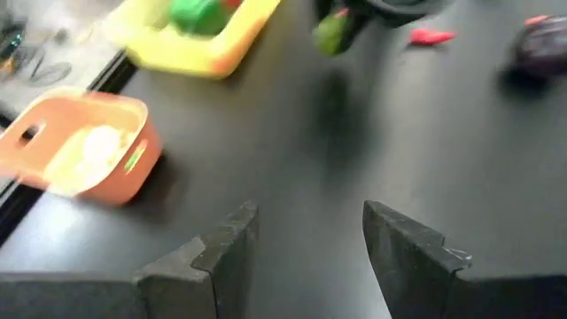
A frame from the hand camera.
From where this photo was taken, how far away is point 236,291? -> 7.6cm
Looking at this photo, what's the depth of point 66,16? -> 227.0cm
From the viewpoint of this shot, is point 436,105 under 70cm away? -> Yes
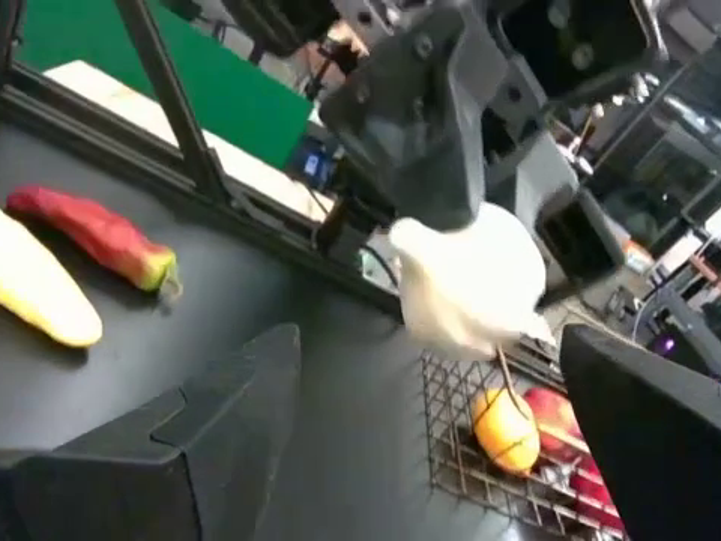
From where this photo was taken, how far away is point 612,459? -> 8.4cm
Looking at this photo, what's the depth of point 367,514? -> 34.3cm
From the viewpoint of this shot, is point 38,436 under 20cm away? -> No
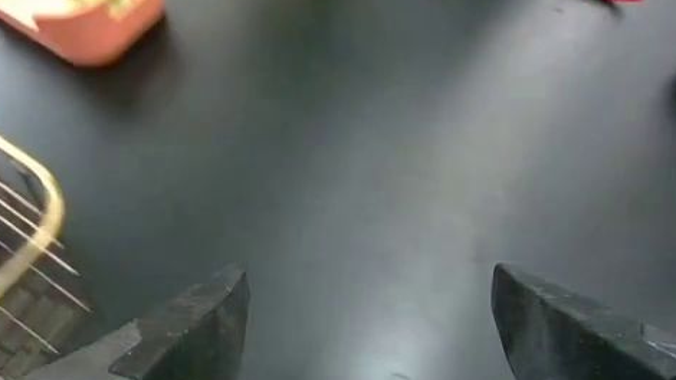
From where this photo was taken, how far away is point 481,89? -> 35.6cm
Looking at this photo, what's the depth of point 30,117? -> 30.3cm
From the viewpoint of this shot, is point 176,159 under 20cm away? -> No
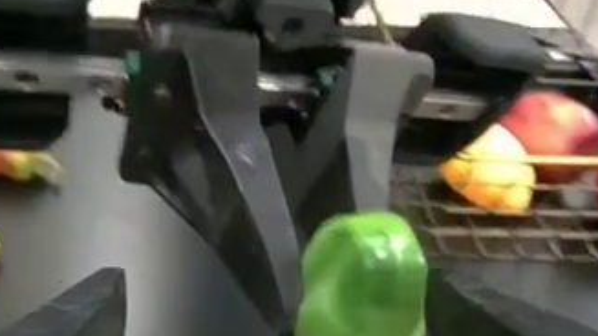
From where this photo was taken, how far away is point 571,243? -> 45.4cm
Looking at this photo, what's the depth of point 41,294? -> 35.1cm
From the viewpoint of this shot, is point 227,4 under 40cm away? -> Yes
